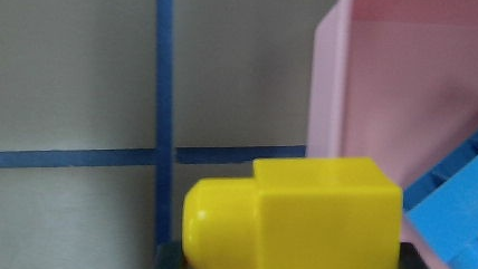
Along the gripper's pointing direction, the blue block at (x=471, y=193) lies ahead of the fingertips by 132 millimetres.
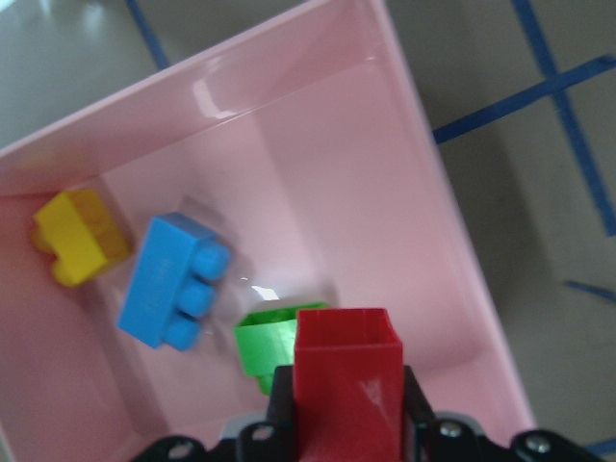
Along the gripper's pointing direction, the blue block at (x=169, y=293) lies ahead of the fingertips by 164 millimetres.
